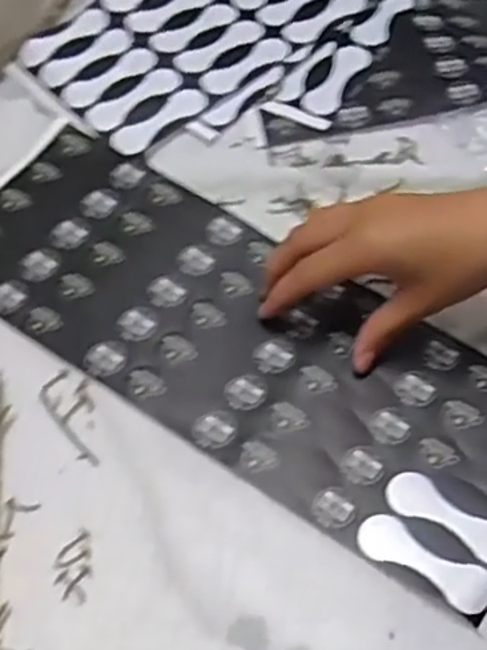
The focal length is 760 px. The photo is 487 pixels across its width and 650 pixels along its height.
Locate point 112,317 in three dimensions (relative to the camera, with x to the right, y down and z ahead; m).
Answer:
(-0.079, -0.004, 0.469)

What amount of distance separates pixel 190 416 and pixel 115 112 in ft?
0.78

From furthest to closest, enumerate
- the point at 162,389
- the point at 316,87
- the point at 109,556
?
the point at 316,87, the point at 162,389, the point at 109,556

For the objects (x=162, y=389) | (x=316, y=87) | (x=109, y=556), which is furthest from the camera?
(x=316, y=87)

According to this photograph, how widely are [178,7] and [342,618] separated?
0.47 metres

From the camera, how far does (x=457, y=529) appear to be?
0.39m

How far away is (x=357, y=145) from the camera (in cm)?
53.6

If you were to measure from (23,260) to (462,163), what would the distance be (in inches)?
11.34

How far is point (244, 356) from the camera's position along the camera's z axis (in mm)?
453

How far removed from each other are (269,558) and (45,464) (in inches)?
5.35

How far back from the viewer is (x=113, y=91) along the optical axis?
0.57 metres

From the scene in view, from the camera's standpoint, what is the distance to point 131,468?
1.362 ft

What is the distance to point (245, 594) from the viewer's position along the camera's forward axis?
373 millimetres

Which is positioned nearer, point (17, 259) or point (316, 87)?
point (17, 259)

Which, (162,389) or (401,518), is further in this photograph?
(162,389)

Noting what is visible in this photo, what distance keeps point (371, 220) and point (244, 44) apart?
9.61 inches

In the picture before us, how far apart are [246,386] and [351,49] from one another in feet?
0.94

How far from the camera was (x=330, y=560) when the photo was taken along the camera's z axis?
15.04 inches

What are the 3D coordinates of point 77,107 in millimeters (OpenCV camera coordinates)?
(-115, -151, 563)

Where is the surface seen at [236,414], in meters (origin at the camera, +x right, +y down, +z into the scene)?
(-0.004, 0.051, 0.428)

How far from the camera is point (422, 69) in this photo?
22.18 inches

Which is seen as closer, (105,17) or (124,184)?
(124,184)

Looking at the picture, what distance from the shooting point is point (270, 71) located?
572 mm
